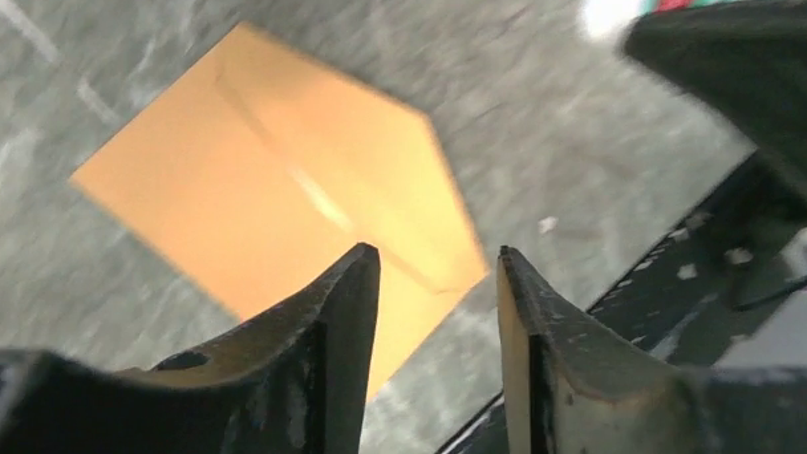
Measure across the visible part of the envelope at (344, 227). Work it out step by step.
Actual size ≈ 21.9 cm
Endpoints: (170, 86), (447, 311)
Size in the image = √((447 − 170)² + (311 − 86)²) = 357 px
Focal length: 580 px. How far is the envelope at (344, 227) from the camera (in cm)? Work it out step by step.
Depth = focal length × actual size ÷ size in the image = 580 × 21.9 ÷ 357 = 35.6 cm
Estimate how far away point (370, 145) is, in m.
0.360
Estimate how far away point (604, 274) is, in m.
0.430
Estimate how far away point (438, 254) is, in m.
0.379
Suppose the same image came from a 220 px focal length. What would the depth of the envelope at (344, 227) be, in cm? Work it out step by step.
Depth = focal length × actual size ÷ size in the image = 220 × 21.9 ÷ 357 = 13.5 cm
